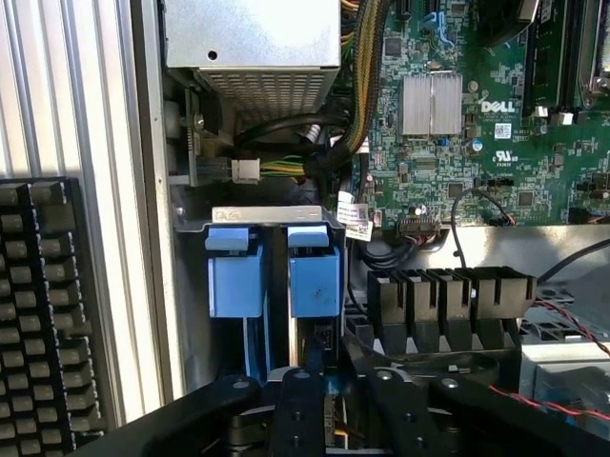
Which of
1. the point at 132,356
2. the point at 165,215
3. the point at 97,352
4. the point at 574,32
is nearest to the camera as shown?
the point at 165,215

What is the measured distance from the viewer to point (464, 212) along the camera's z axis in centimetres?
29.8

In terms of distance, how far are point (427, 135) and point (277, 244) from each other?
167 mm

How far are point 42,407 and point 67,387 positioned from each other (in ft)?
0.092

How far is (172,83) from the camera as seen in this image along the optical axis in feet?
0.466

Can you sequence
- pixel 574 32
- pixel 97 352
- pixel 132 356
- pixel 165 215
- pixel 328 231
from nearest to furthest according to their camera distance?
pixel 165 215, pixel 328 231, pixel 574 32, pixel 97 352, pixel 132 356

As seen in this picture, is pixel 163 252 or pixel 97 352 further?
pixel 97 352

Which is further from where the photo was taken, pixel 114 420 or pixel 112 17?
pixel 114 420

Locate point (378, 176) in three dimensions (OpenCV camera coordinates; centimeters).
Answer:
(5.8, -4.4, 29.1)

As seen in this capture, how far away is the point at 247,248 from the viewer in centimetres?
15.3

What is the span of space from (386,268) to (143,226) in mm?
201

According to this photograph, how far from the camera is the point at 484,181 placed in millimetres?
295

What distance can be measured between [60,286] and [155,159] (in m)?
0.207

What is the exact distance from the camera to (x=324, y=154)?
220mm

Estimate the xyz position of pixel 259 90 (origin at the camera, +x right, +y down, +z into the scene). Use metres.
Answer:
(-0.020, -0.064, 0.168)

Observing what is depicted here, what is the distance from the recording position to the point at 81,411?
11.75 inches

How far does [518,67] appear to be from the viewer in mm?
281

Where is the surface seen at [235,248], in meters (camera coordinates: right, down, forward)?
(-0.028, 0.006, 0.151)

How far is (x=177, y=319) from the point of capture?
144mm

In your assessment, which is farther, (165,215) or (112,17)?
(112,17)

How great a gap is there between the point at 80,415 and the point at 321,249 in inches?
10.67

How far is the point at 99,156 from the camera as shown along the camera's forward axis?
299 mm

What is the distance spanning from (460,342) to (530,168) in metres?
0.159
